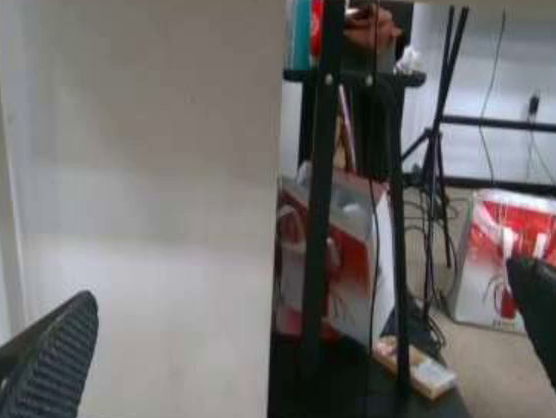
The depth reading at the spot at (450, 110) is 2859 mm.
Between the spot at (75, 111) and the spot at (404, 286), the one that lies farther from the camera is the spot at (404, 286).
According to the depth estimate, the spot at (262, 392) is 920 mm from the camera.
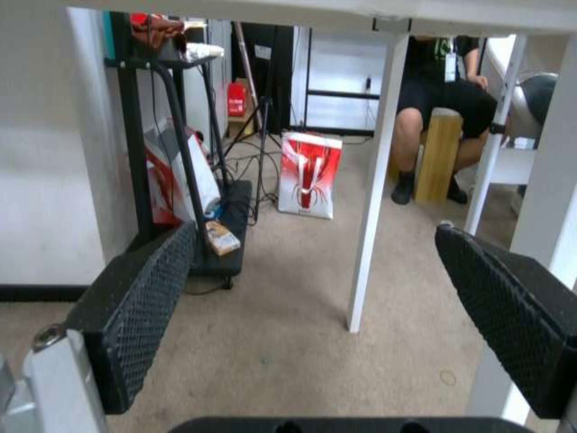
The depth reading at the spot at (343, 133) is 2890 mm.
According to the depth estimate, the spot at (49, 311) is 926 mm from the camera.
